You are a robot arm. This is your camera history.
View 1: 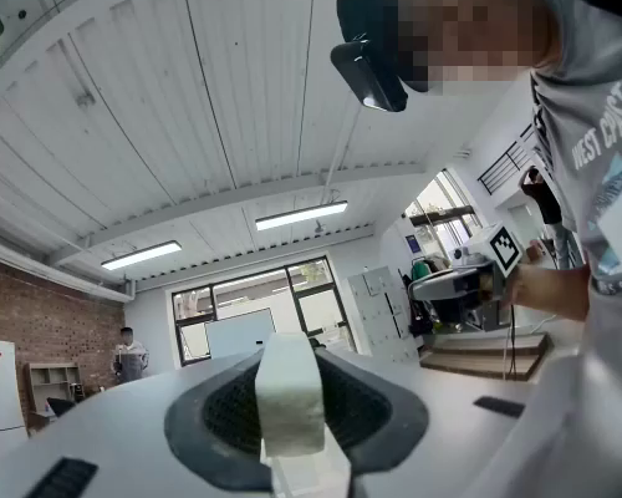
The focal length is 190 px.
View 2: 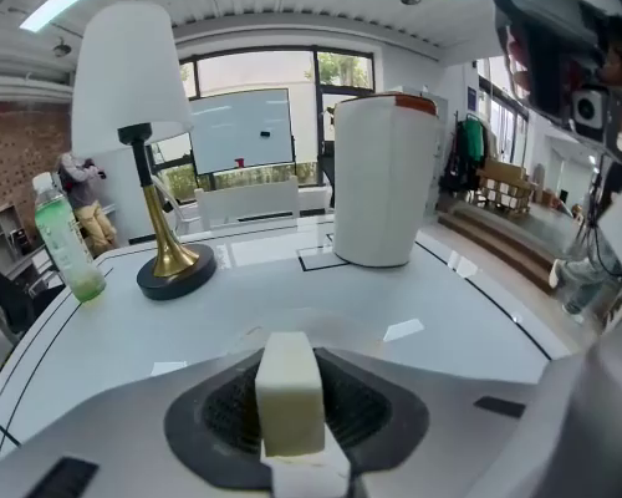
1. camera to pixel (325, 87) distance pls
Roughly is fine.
Its depth is about 2.2 m.
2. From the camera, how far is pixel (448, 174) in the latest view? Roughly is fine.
Roughly 2.6 m from the viewpoint.
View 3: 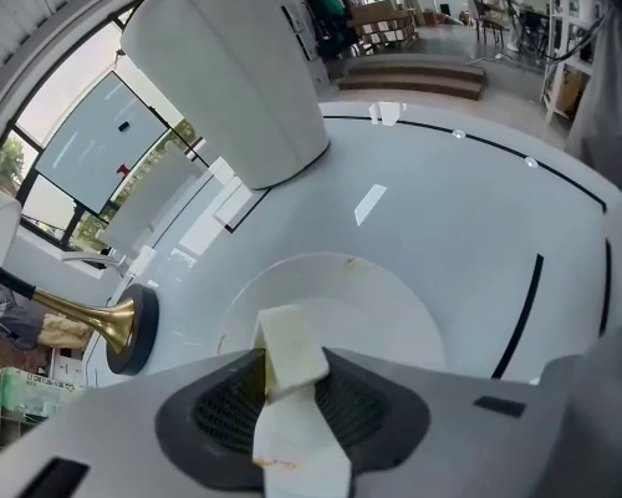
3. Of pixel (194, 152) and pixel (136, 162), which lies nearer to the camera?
It's pixel (136, 162).
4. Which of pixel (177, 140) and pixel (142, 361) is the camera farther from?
It would be pixel (177, 140).
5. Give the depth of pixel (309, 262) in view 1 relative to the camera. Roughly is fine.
About 3.4 m from the camera.
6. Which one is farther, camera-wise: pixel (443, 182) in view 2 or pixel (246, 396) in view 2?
Pixel (443, 182) in view 2 is more distant.
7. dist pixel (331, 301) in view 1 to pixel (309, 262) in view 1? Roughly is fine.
I get 0.8 m.
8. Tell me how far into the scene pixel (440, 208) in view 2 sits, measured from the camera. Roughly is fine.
That's 2.9 m.
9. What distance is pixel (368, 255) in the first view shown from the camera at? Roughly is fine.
3.5 m or so.
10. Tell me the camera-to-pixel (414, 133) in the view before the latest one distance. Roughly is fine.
Roughly 0.2 m.
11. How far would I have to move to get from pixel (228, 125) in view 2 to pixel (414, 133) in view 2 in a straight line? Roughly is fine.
I'd say 2.3 m.
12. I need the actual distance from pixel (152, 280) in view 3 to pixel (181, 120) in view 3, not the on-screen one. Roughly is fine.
Somewhere around 2.7 m.
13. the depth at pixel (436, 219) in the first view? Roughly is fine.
About 3.3 m.
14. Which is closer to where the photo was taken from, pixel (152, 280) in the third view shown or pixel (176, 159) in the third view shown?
Pixel (152, 280) in the third view shown, I think.
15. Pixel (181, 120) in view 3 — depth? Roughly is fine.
Approximately 1.8 m.
